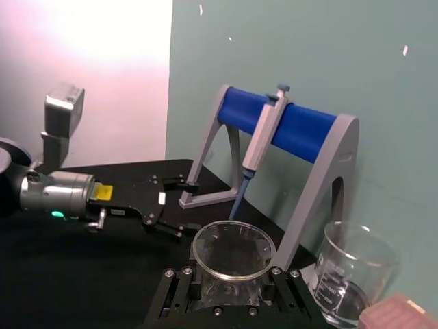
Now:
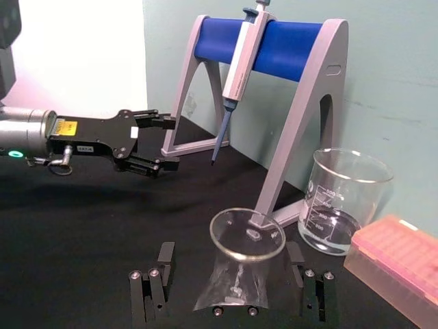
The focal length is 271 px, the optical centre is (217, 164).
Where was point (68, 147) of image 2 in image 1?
[103, 211]
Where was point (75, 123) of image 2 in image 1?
[111, 187]
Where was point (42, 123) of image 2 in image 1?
[84, 189]
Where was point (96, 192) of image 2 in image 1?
[118, 243]
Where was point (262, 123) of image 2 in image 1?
[276, 183]
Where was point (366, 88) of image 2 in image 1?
[375, 169]
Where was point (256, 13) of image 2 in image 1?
[277, 98]
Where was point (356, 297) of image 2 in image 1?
out of view
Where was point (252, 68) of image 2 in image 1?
[271, 142]
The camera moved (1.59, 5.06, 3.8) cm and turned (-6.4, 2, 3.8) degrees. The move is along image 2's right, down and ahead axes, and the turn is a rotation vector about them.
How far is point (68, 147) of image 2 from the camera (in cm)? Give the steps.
In image 1: (103, 211)
Lens distortion: small
Corrected for the turn = (103, 211) rotated by (6.4, -2, -3.8) degrees = (96, 189)
Disparity in y = 189 − 147 = 42 px
Pixels from centre = 189 − 164 = 25 px
Depth = (focal length × move down − pixels from centre × move ahead) ÷ disparity = (271 × 5.06 − 25 × 3.8) ÷ 42 = (1371.26 − 95) ÷ 42 = 1276.26 ÷ 42 = 30.4 cm
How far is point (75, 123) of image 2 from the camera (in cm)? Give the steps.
In image 1: (111, 187)
Lens distortion: small
Corrected for the turn = (111, 187) rotated by (6.4, -2, -3.8) degrees = (101, 164)
Disparity in y = 164 − 123 = 41 px
Pixels from centre = 164 − 164 = 0 px
Depth = (focal length × move down − pixels from centre × move ahead) ÷ disparity = (271 × 5.06 − 0 × 3.8) ÷ 41 = (1371.26 − 0) ÷ 41 = 1371.26 ÷ 41 = 33.4 cm
